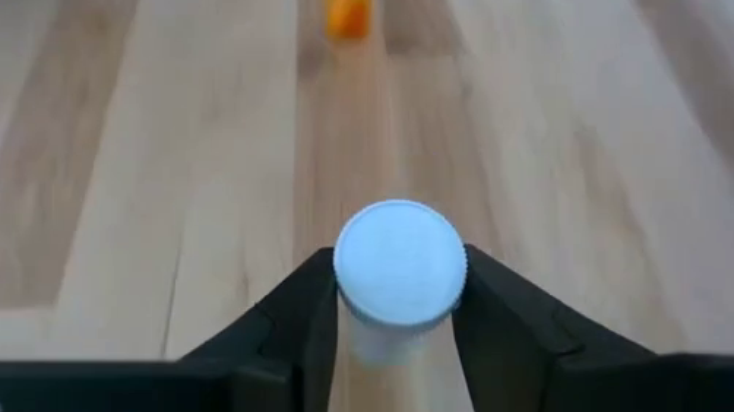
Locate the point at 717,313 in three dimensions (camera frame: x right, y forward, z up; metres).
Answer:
(0.125, 0.175, -0.038)

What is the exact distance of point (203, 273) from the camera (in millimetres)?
190

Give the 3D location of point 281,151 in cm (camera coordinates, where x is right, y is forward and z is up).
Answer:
(-4.0, 22.1, 2.6)

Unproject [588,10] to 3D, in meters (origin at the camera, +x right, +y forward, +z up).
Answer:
(0.125, 0.267, 0.110)

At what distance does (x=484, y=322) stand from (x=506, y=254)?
0.112m

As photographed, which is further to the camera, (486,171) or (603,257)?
(486,171)

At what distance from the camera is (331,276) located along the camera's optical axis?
0.298 feet

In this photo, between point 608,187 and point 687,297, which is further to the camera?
point 608,187

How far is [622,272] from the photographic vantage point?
0.610ft

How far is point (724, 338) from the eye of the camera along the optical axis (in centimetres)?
17.1

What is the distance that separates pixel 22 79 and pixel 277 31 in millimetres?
142

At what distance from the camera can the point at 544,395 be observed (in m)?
0.066

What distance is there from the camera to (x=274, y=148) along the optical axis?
0.222 meters

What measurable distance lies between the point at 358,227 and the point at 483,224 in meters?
0.114

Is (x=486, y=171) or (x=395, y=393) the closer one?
(x=395, y=393)

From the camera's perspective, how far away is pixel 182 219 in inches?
8.01

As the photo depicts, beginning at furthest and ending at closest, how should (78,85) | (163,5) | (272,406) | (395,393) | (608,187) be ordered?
1. (163,5)
2. (78,85)
3. (608,187)
4. (395,393)
5. (272,406)

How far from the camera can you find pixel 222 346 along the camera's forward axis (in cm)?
6.3

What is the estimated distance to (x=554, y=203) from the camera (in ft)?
0.669

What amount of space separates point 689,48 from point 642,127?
0.066 m

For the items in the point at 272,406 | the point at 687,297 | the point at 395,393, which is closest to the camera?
the point at 272,406

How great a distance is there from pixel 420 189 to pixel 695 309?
0.362 ft
